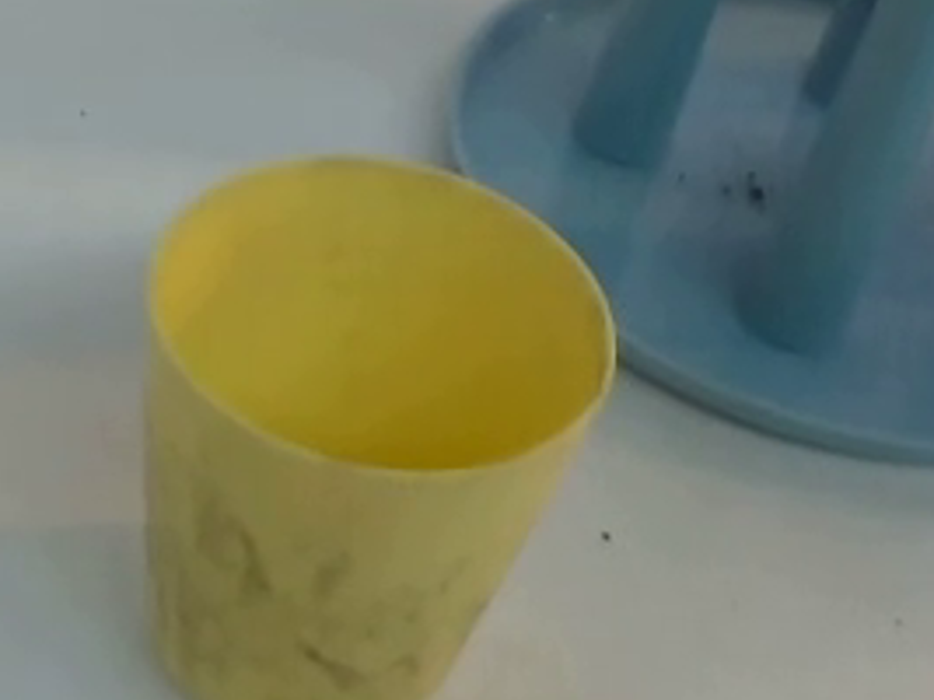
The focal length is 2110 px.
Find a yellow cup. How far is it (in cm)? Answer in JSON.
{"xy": [383, 344], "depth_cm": 40.5}
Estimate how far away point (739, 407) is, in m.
0.476
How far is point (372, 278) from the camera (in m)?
0.399
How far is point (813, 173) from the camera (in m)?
0.481
